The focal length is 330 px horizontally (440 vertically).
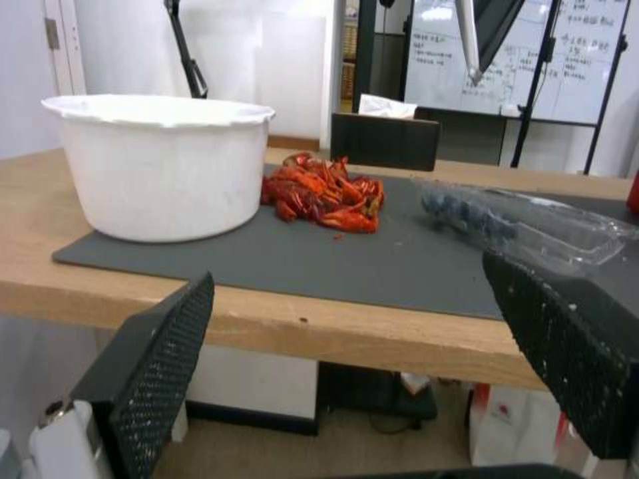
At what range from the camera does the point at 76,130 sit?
28.3 centimetres

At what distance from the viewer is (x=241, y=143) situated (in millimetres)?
328

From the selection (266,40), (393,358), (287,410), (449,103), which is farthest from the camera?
(449,103)

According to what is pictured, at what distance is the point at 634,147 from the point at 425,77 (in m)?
1.721

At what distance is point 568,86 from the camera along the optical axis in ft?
7.359

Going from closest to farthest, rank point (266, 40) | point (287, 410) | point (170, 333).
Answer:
point (170, 333)
point (266, 40)
point (287, 410)

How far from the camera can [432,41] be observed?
224.4cm

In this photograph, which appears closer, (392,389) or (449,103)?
(392,389)

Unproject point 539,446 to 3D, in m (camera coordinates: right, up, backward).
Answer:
(0.666, -0.462, -0.961)

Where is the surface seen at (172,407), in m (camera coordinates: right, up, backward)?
(-0.040, -0.034, -0.088)

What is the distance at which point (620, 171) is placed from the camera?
2.554 m

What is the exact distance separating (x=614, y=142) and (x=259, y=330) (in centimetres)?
332.0

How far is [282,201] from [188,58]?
0.487 m

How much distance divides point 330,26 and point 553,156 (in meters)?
2.624

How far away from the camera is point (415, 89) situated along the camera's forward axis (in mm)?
2357

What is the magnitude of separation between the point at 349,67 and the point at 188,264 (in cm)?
230.4

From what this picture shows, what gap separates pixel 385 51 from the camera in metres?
2.511

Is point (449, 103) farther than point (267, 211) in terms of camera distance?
Yes

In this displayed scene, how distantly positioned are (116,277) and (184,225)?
2.81 inches

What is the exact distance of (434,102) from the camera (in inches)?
93.43

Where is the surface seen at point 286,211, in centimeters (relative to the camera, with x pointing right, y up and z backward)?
(-3.7, 2.7, -38.6)

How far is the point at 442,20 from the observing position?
7.209ft
